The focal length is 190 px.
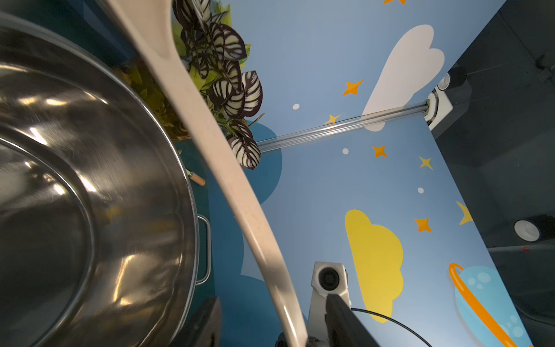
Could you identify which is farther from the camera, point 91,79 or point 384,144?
point 384,144

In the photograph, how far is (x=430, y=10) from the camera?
502 mm

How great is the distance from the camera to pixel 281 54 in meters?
0.51

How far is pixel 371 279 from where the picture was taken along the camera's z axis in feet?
2.07

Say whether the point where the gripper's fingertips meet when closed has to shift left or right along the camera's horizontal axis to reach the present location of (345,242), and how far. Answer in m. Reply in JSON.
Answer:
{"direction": "right", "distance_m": 0.246}

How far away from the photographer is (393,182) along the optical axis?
28.45 inches

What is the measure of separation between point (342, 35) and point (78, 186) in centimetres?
62.8

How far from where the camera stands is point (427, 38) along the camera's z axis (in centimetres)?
56.7

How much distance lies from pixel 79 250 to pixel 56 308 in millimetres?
65

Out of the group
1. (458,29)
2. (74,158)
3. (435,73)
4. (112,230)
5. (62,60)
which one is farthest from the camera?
(435,73)

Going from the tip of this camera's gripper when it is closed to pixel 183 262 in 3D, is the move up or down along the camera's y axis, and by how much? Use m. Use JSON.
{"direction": "down", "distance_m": 0.053}

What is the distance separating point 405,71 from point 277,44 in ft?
1.53

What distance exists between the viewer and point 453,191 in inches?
27.17

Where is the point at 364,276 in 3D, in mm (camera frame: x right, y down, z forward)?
(294, 288, 637)

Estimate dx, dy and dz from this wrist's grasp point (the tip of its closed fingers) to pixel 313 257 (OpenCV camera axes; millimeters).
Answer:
(132, 195, 577)

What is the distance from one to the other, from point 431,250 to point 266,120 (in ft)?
2.30

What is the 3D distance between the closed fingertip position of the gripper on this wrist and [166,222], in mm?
246

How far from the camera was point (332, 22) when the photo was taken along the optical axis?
473 mm

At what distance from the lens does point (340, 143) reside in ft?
2.60

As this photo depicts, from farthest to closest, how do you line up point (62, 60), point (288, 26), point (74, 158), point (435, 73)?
point (435, 73), point (288, 26), point (74, 158), point (62, 60)

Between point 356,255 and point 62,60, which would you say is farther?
point 356,255

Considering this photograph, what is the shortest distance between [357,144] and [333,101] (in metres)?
0.20

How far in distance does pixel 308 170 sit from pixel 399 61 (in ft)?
1.45

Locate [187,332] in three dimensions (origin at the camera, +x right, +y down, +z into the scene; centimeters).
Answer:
(-3.1, 5.0, 6.8)

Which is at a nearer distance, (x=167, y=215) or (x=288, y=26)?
(x=167, y=215)

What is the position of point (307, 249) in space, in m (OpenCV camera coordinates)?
(0.113, 0.222, 0.682)

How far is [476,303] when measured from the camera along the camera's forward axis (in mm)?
584
